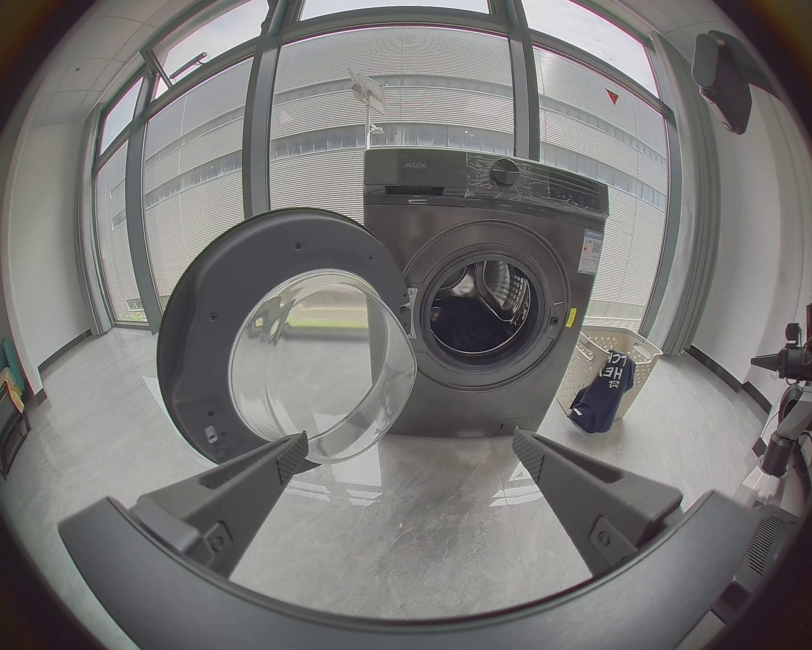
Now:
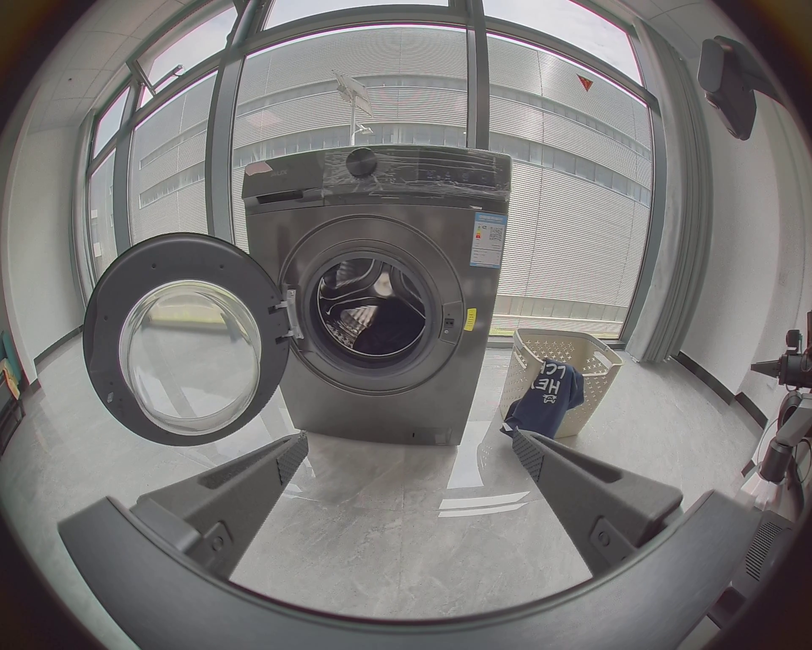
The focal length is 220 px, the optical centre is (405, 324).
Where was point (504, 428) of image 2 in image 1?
[574, 413]
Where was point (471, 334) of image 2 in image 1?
[569, 331]
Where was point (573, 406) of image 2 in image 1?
[627, 391]
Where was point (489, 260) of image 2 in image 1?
[590, 269]
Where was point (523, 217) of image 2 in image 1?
hidden
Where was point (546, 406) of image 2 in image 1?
[611, 390]
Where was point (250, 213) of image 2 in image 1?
[376, 202]
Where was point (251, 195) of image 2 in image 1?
[379, 184]
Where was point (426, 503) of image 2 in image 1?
[522, 487]
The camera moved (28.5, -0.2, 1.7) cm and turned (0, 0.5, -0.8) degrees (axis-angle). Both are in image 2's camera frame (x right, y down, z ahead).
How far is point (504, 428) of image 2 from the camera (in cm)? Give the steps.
Match in image 1: (574, 413)
Lens distortion: too large to triangulate
Estimated depth: about 63.5 cm
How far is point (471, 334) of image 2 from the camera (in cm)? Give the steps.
Match in image 1: (569, 331)
Lens distortion: too large to triangulate
Estimated depth: about 49.8 cm
